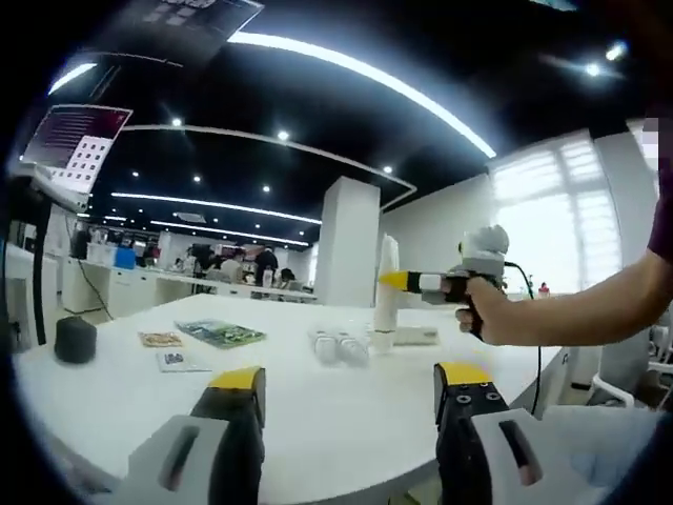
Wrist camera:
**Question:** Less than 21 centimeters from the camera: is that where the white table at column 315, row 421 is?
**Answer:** yes

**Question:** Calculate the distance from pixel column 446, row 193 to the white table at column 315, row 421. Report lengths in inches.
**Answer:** Looks like 133 inches.

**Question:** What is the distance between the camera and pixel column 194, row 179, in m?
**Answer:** Roughly 3.36 meters from the viewpoint.

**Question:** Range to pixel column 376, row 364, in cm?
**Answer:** Looks like 28 centimeters.

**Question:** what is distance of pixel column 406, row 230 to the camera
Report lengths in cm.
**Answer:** I'd say 361 centimeters.

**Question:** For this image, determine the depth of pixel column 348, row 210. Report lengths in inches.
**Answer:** Roughly 121 inches.

